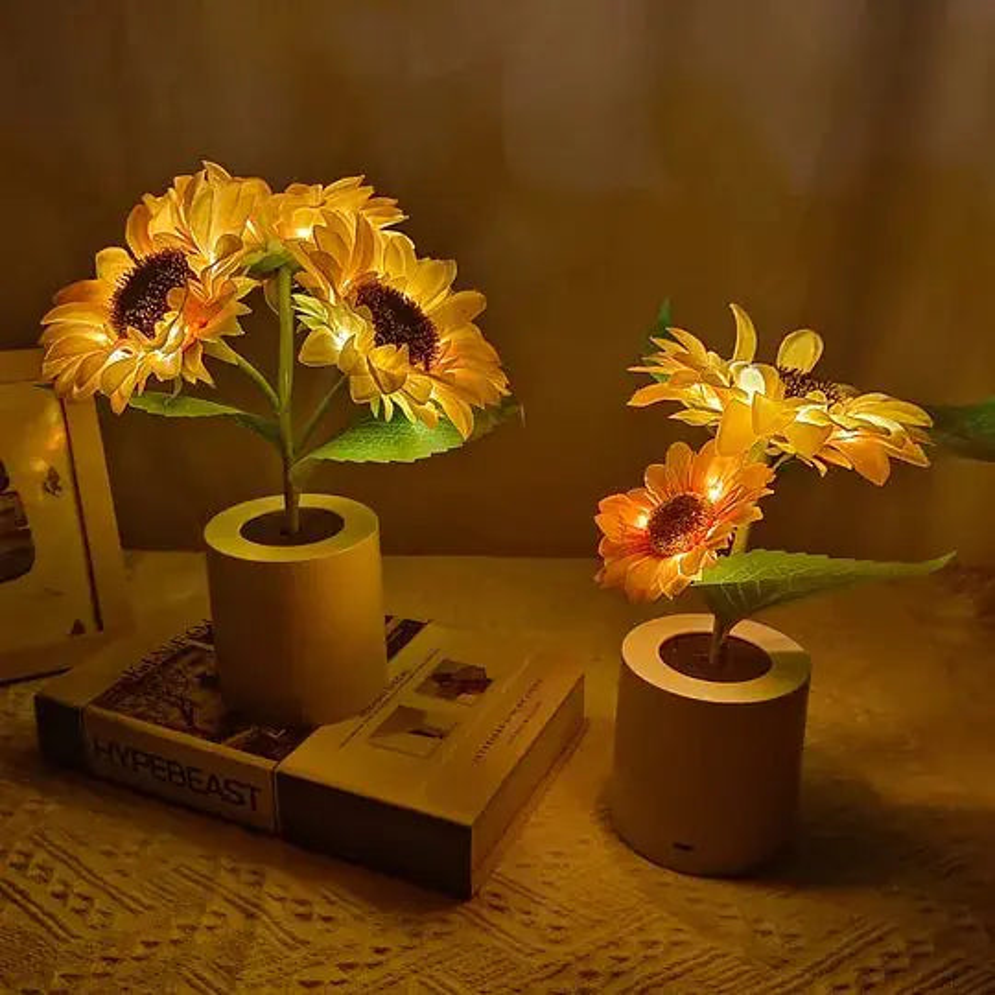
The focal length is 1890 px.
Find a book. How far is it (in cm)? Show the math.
Pixel: (349, 769)
Edges: (39, 728), (559, 758)
Apparent span = sqrt((559 - 39)^2 + (758 - 728)^2) = 521 px
Real span ≈ 22.4 cm
Distance from the camera = focal length * real span / apparent span = 1890 * 22.4 / 521 = 81.3 cm
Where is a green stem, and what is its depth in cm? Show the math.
Pixel: (286, 398)
Edges: (282, 266), (292, 535)
Apparent span = sqrt((292 - 282)^2 + (535 - 266)^2) = 269 px
Real span ≈ 11.4 cm
Distance from the camera = focal length * real span / apparent span = 1890 * 11.4 / 269 = 80.1 cm
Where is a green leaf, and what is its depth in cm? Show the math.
Pixel: (789, 579)
Edges: (695, 585), (951, 559)
Apparent span = sqrt((951 - 695)^2 + (585 - 559)^2) = 257 px
Real span ≈ 10.1 cm
Distance from the camera = focal length * real span / apparent span = 1890 * 10.1 / 257 = 74.3 cm
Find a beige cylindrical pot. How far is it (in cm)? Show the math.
Pixel: (708, 752)
Edges: (701, 874), (710, 616)
Apparent span = sqrt((710 - 701)^2 + (874 - 616)^2) = 258 px
Real span ≈ 10.4 cm
Distance from the camera = focal length * real span / apparent span = 1890 * 10.4 / 258 = 76.2 cm
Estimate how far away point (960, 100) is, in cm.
92.6
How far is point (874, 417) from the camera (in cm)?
74.3
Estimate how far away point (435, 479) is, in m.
1.039
